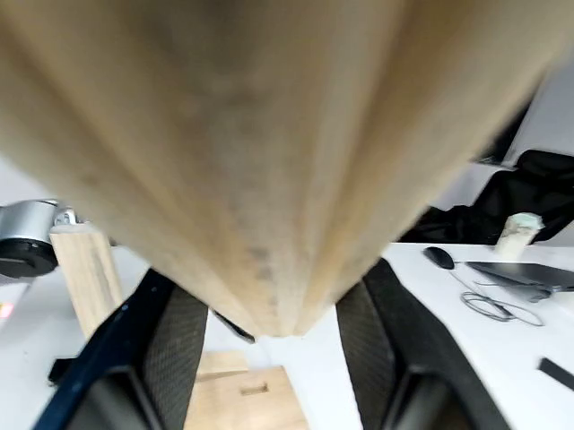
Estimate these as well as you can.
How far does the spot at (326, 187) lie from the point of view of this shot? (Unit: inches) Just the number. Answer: 2
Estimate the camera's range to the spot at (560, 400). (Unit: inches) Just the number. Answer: 16
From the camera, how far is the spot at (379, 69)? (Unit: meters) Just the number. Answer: 0.04
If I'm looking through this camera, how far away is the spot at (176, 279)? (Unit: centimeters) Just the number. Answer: 7
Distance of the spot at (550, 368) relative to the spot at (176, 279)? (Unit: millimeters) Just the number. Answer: 690
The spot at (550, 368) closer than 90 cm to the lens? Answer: yep
